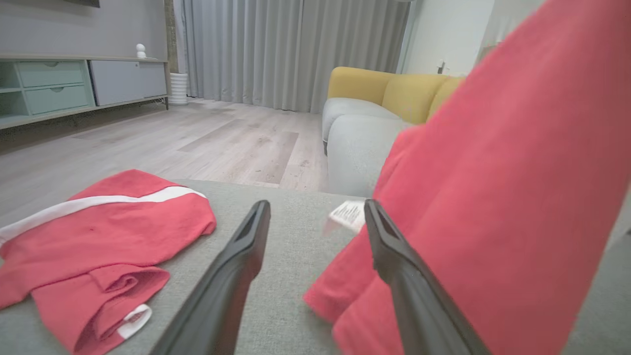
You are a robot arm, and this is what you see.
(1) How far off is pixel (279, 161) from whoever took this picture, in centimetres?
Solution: 158.7
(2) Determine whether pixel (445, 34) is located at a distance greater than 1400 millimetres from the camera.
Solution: Yes
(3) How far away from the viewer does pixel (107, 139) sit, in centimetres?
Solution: 157.9
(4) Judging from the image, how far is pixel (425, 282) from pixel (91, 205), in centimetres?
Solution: 34.7
